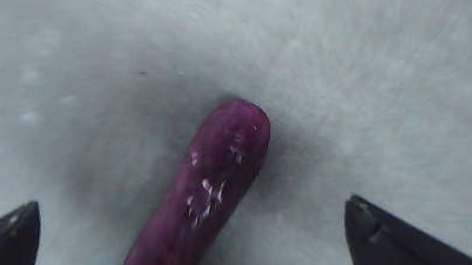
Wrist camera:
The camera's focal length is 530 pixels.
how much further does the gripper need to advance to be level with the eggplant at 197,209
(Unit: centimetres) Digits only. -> 13.8
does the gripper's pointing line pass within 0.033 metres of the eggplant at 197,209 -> No
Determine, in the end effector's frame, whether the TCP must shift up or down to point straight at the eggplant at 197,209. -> down
